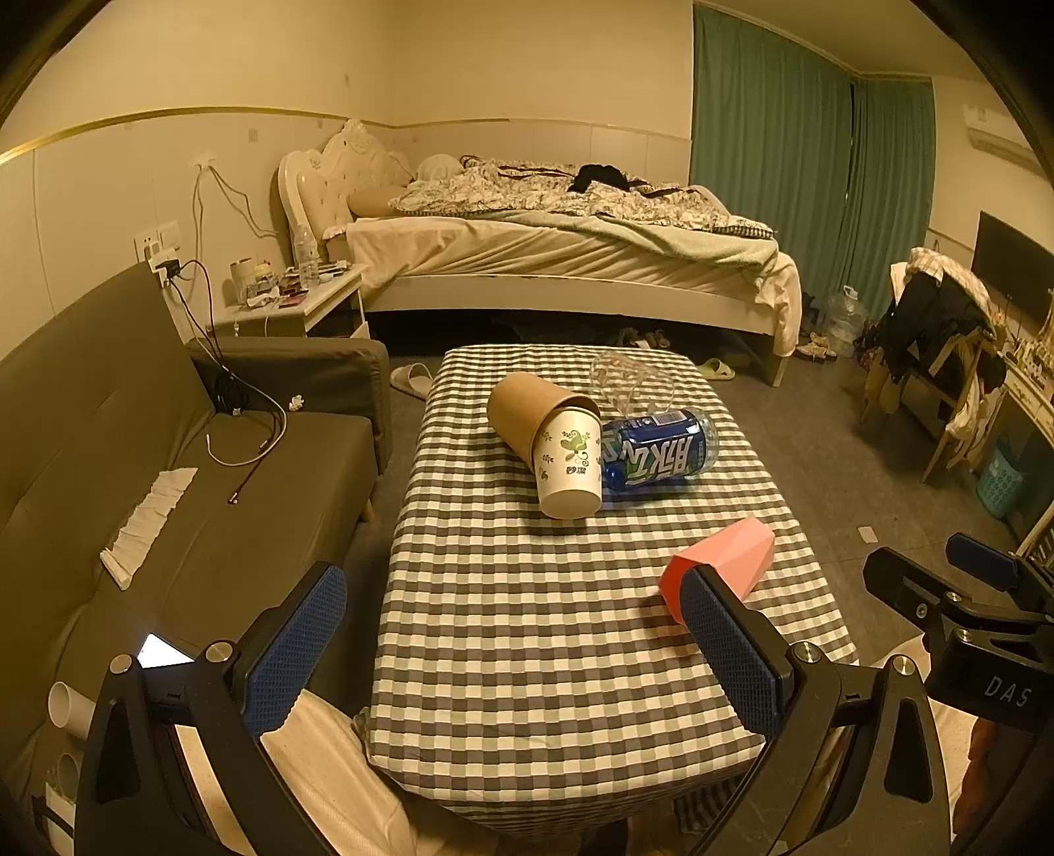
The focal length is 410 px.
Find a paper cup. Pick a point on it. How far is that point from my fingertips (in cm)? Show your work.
Where the fingertips would meet: at (511, 557), depth ≈ 13.1 cm
Paper cup: at (568, 438), depth ≈ 34.5 cm
Ahead = object depth - fingertip depth = 34.5 - 13.1 = 21.4 cm
Right of the fingertips ≈ 4.8 cm
Down from the fingertips ≈ -4.6 cm
Total distance = √(ahead² + right² + down²) = √(21.4² + 4.8² + (-4.6)²) = 22.4 cm
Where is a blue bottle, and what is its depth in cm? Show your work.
Position in the image: (675, 444)
Edges: (652, 415), (665, 480)
Apparent span = √((665 - 652)² + (480 - 415)²) = 66 px
Real span ≈ 6.2 cm
Distance = focal length · real span / apparent span = 410 · 6.2 / 66 = 38.5 cm
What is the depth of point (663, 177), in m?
2.255
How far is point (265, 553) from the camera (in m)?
0.550
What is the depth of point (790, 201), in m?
2.199
